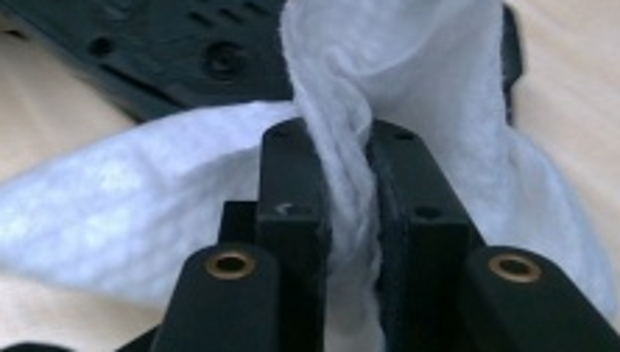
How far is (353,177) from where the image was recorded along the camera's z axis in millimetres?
92

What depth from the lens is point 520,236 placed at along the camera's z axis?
0.11 m

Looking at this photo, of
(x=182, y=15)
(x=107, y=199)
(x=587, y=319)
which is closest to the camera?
(x=587, y=319)

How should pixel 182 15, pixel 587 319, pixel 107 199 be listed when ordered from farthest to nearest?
pixel 182 15 → pixel 107 199 → pixel 587 319

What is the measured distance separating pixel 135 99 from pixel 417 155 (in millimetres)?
58

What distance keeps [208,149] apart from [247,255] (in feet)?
0.10

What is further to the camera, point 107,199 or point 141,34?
point 141,34

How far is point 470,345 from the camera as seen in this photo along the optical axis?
7.0 cm

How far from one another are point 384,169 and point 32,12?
0.09m

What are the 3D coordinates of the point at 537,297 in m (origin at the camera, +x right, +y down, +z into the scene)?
(0.023, 0.012, 0.064)

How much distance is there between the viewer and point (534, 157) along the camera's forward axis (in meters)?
0.12

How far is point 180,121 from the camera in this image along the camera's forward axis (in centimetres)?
9.9

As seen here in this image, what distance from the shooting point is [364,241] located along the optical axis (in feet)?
0.29

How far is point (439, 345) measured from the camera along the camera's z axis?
0.07 metres

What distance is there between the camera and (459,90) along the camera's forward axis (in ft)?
0.34

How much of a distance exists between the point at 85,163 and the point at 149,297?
2.4 cm

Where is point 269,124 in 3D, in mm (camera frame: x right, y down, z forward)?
(-7, -8, 98)

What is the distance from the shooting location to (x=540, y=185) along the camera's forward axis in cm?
11.2

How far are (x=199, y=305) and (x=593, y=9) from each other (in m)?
0.14

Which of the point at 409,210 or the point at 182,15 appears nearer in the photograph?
the point at 409,210

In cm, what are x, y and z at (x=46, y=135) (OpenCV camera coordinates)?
(-6.7, -1.0, 14.9)

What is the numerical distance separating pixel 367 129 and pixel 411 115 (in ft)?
0.04

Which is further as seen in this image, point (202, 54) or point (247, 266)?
point (202, 54)
